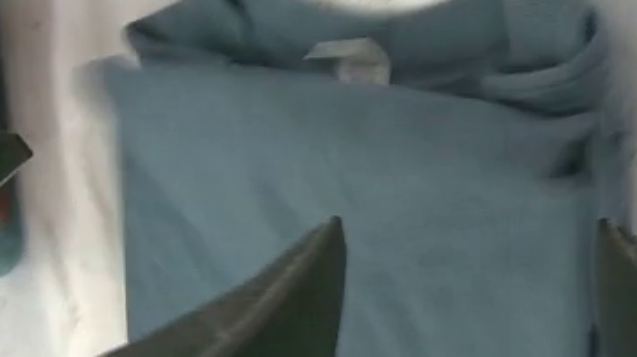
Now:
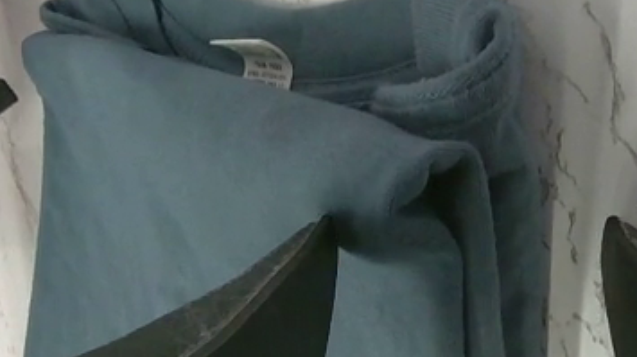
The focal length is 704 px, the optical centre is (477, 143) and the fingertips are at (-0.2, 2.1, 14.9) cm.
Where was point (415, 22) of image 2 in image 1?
[510, 22]
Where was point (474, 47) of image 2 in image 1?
[580, 42]
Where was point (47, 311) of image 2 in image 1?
[137, 306]
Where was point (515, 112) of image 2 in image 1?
[615, 89]
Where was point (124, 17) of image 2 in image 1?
[214, 32]
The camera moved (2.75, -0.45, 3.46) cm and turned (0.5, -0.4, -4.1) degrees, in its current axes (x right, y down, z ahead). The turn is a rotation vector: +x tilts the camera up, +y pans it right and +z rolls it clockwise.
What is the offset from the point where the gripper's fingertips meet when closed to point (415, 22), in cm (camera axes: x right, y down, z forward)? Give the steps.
Match in image 1: (510, 22)
Lens distortion: small
Without the rotation = (510, 22) rotated by (-0.5, 0.4, 4.1) degrees = (523, 31)
Disparity in x = 523 − 415 = 108 px
Pixels from centre = 523 − 477 = 46 px
Depth = (focal length × move right − pixels from centre × move ahead) / disparity = (704 × 2.75 − 46 × 3.46) / 108 = (1936 − 159.16) / 108 = 1776.84 / 108 = 16.5 cm
Right of the camera = (x − centre x) × depth / focal length = (415 − 477) × 16.5 / 704 = -1.5 cm
Down from the camera = (y − centre y) × depth / focal length = (22 − 143) × 16.5 / 704 = -2.8 cm
From the fingertips = (right, down, depth) − fingertips = (-1.5, -2.8, 16.5) − (-0.2, 2.1, 14.9) = (-1.3, -4.9, 1.6) cm
Between the fingers? no
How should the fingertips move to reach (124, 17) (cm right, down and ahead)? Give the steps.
Match in image 1: (214, 32)
Lens distortion: small
Without the rotation = (214, 32) rotated by (-0.5, 0.4, 4.1) degrees = (228, 20)
Disparity in x = 228 − 124 = 104 px
Pixels from centre = 228 − 477 = -249 px
Depth = (focal length × move right − pixels from centre × move ahead) / disparity = (704 × 2.75 − (-249) × 3.46) / 104 = (1936 − (-861.54)) / 104 = 2797.54 / 104 = 26.9 cm
Right of the camera = (x − centre x) × depth / focal length = (124 − 477) × 26.9 / 704 = -13.5 cm
Down from the camera = (y − centre y) × depth / focal length = (17 − 143) × 26.9 / 704 = -4.8 cm
From the fingertips = (right, down, depth) − fingertips = (-13.5, -4.8, 26.9) − (-0.2, 2.1, 14.9) = (-13.3, -6.9, 12.0) cm
Between the fingers? no
